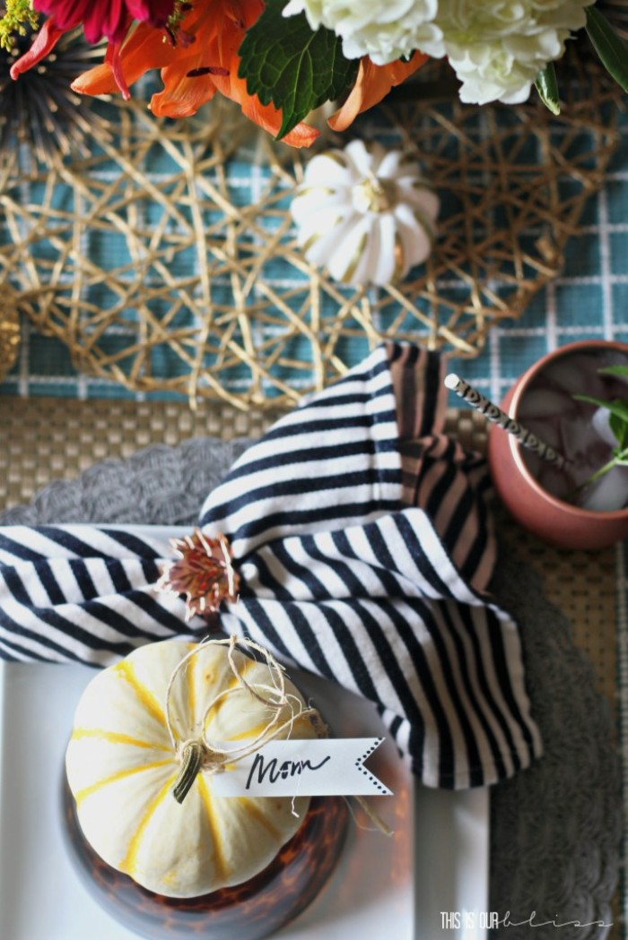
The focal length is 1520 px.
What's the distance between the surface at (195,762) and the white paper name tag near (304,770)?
about 3.8 centimetres
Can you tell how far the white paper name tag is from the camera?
about 52.8 centimetres
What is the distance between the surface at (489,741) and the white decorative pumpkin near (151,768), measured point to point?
about 17.0 centimetres
